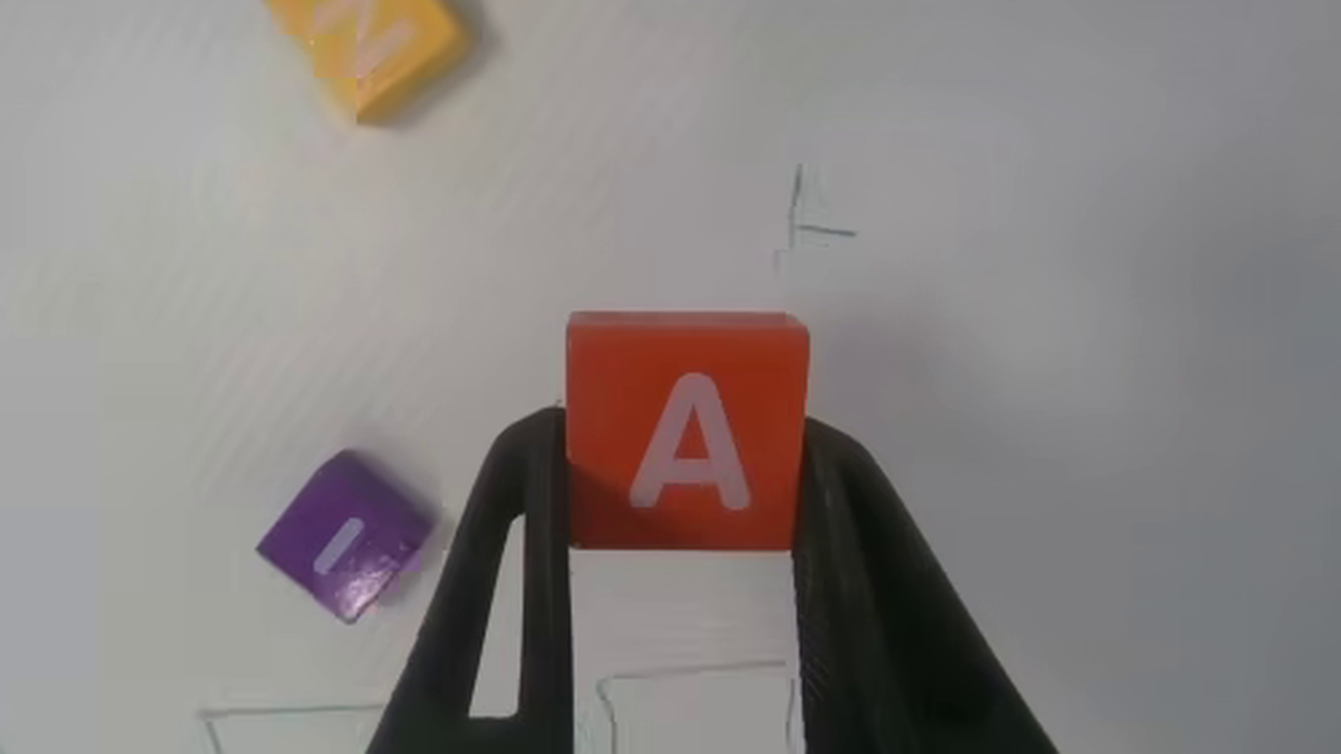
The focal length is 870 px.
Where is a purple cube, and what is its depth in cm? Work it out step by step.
Position in the image: (350, 532)
Opposite edges: (306, 588), (390, 483)
Size in pixels = sqrt((390 - 306)^2 + (588 - 483)^2) = 134 px
Real size: about 3.2 cm
Depth = focal length * real size / size in pixels = 870 * 3.2 / 134 = 20.8 cm
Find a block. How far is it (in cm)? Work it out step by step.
Position in the image: (682, 379)
Opposite edges: (685, 549), (688, 315)
Size in pixels = sqrt((688 - 685)^2 + (549 - 315)^2) = 234 px
Real size: about 3.1 cm
Depth = focal length * real size / size in pixels = 870 * 3.1 / 234 = 11.5 cm
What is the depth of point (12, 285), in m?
0.21
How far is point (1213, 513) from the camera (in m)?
0.21
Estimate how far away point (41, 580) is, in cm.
23.1
